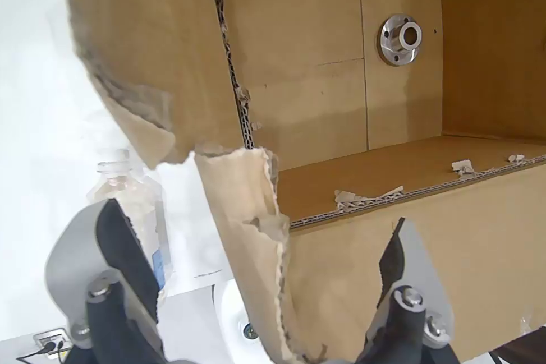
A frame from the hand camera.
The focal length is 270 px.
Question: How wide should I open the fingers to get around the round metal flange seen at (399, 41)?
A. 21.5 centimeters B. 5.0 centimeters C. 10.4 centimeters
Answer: B.

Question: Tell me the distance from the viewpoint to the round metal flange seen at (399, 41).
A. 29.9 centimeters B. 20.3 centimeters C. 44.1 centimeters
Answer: A.

